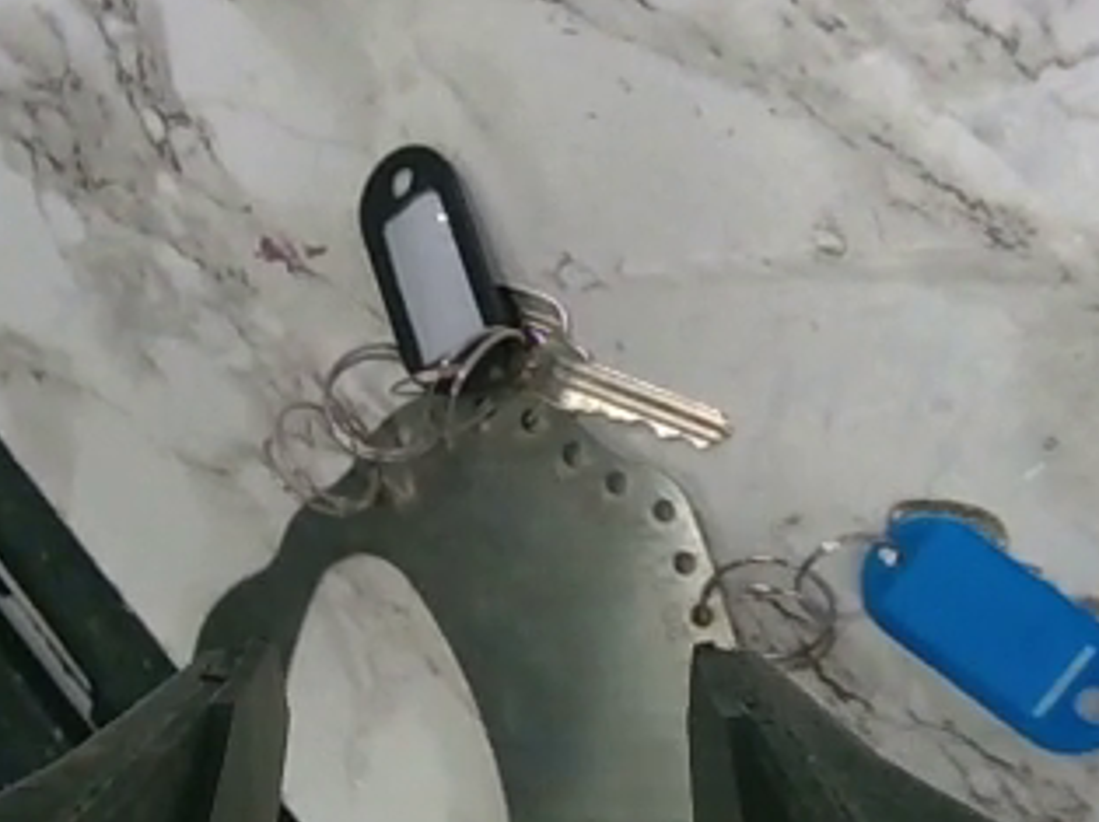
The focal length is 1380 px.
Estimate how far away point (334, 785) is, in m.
0.270
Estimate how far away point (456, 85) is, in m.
0.250
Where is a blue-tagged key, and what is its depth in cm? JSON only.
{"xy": [953, 599], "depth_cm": 22.3}
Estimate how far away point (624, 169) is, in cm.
24.1
